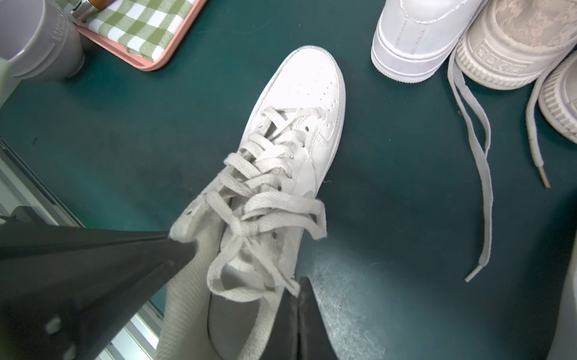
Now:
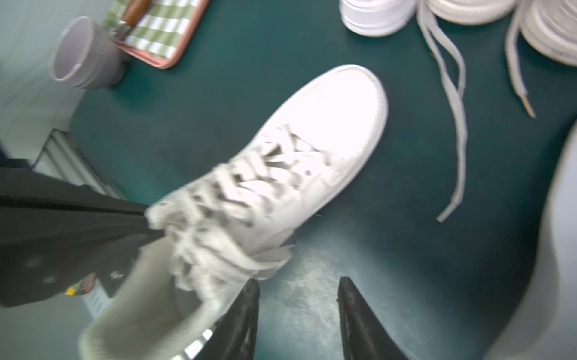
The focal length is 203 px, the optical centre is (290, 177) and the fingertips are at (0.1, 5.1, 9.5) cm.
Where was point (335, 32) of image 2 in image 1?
[358, 66]
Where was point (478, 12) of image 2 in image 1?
[504, 80]
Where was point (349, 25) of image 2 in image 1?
[378, 66]
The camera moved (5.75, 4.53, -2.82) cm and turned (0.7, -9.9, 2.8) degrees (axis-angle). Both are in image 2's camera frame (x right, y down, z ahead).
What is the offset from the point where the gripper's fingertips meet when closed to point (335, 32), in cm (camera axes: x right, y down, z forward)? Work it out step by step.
Match in image 1: (358, 66)
Lens distortion: small
With the camera's turn undone = (358, 66) rotated by (-0.7, 9.9, -2.8) degrees = (393, 57)
Parallax in x = 393 - 335 = 58 px
Pixels from centre = 393 - 290 = 103 px
Depth = (focal length * move right - pixels from centre * move ahead) / parallax = (203 * 5.75 - 103 * (-2.82)) / 58 = (1167.25 - (-290.46)) / 58 = 1457.71 / 58 = 25.1 cm
Right of the camera: about 5.6 cm
Down from the camera: about -16.7 cm
Offset = (right, down, depth) - fingertips = (5.6, -16.7, 25.1) - (0.1, 5.1, 9.5) = (5.5, -21.8, 15.6) cm
Between the fingers? no
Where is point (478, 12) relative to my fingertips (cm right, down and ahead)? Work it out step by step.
Match in image 1: (504, 80)
Lens distortion: small
With the camera's turn undone = (504, 80) rotated by (-0.7, 9.9, -2.8) degrees = (587, 47)
Parallax in x = 587 - 478 = 109 px
Pixels from centre = 587 - 290 = 297 px
Depth = (focal length * move right - pixels from centre * move ahead) / parallax = (203 * 5.75 - 297 * (-2.82)) / 109 = (1167.25 - (-837.54)) / 109 = 2004.79 / 109 = 18.4 cm
Right of the camera: about 17.1 cm
Down from the camera: about -14.1 cm
Offset = (right, down, depth) - fingertips = (17.1, -14.1, 18.4) - (0.1, 5.1, 9.5) = (17.0, -19.2, 8.9) cm
Between the fingers? no
